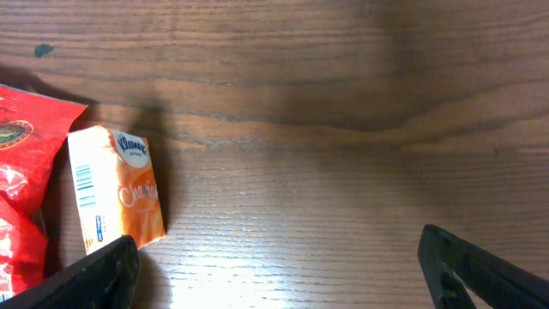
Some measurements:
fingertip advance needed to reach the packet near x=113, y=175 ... 6.3 cm
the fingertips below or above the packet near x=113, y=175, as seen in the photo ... below
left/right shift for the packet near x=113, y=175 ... 8.9 cm to the left
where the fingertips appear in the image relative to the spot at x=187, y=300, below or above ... above
